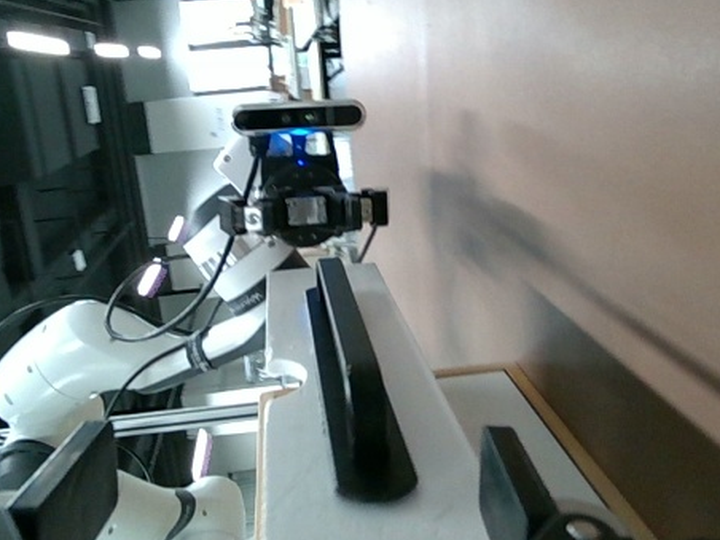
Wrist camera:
How far is the fingertip position from the handle at <356, 386> in cm? Roughly is fine.
10

